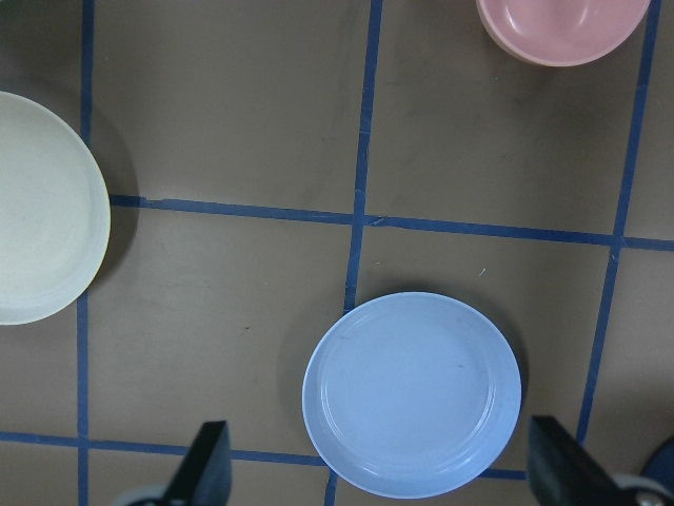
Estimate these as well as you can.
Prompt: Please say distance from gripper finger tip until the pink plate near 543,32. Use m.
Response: 0.389 m

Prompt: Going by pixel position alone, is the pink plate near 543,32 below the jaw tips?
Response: no

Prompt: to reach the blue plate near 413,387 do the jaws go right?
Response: yes

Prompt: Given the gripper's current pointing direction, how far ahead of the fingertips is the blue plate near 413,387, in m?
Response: 0.300 m

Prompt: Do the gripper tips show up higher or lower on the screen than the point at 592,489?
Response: higher

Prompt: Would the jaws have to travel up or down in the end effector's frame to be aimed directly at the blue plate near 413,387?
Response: down

